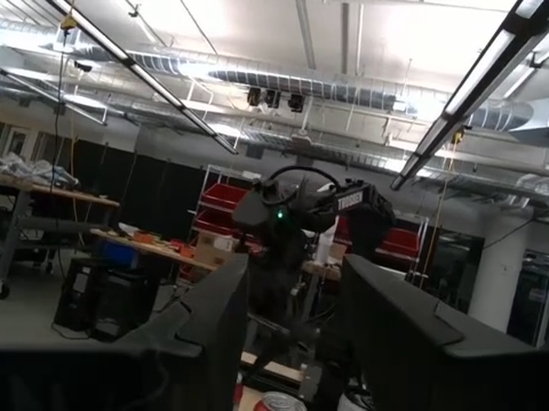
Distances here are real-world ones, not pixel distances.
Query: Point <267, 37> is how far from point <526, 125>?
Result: That's roughly 2.40 m.
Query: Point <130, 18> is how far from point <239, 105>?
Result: That's roughly 1.56 m.
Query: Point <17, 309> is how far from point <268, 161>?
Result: That's roughly 3.21 m.
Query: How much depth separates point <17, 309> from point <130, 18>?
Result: My estimate is 0.83 m.
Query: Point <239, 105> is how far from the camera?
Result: It's 4.69 m away.
